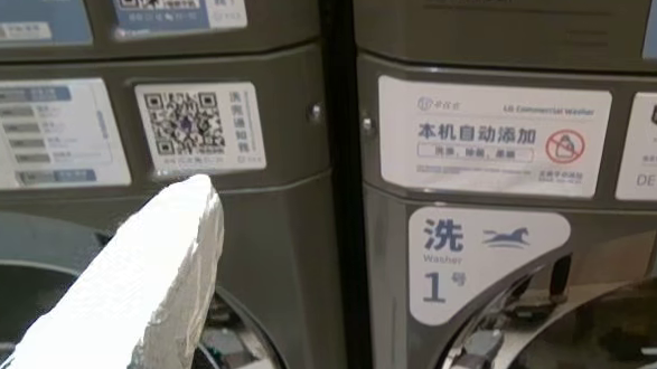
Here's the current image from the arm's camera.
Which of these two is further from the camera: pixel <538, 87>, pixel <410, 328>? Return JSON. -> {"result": "pixel <410, 328>"}
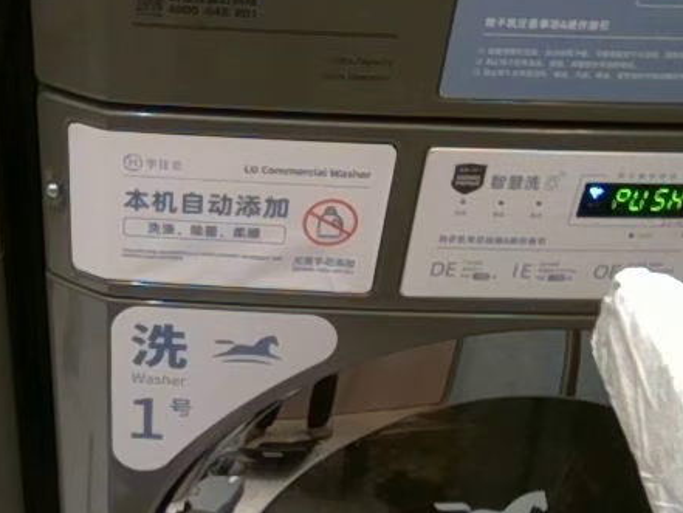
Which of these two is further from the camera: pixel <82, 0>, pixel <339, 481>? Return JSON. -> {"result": "pixel <339, 481>"}
